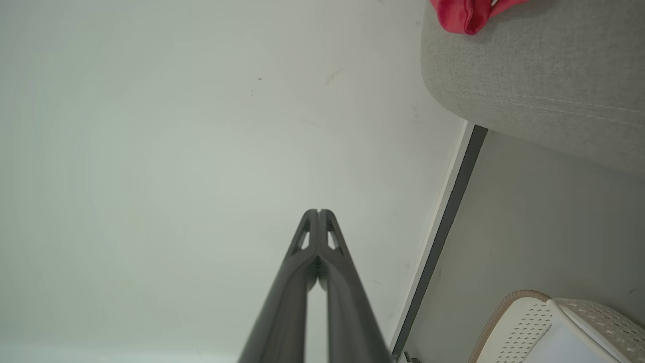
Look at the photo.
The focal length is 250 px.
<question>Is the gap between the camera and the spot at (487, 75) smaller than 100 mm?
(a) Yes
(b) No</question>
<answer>(b) No</answer>
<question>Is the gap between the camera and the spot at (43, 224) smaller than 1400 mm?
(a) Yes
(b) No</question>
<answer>(a) Yes</answer>
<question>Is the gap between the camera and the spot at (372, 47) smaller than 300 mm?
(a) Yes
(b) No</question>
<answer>(b) No</answer>
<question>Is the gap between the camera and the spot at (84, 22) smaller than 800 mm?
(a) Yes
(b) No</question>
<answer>(a) Yes</answer>
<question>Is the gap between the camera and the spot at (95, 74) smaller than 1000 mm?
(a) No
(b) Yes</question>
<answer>(b) Yes</answer>
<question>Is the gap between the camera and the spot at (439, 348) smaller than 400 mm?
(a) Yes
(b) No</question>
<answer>(b) No</answer>
